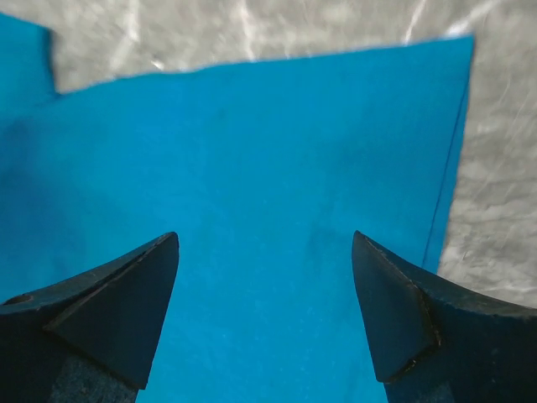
What is the distance that the fingertips are from the teal cloth at [263, 159] in cm?

12.2

